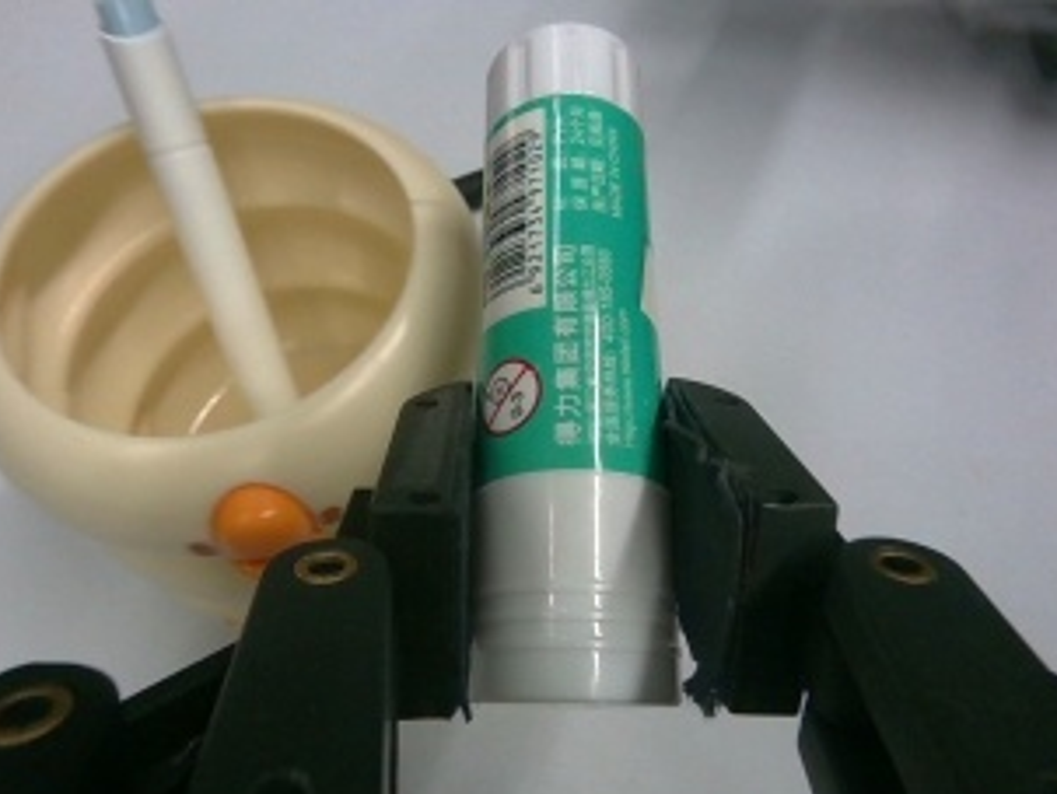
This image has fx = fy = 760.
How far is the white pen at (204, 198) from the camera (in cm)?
14.9
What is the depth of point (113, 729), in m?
0.059
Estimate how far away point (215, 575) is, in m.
0.144
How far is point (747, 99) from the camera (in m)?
0.298
